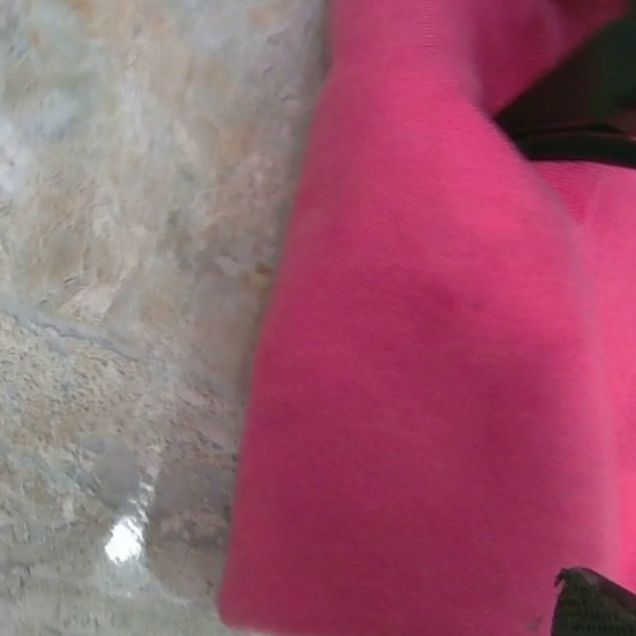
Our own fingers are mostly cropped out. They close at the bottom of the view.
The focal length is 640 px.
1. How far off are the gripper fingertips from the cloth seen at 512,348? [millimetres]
84
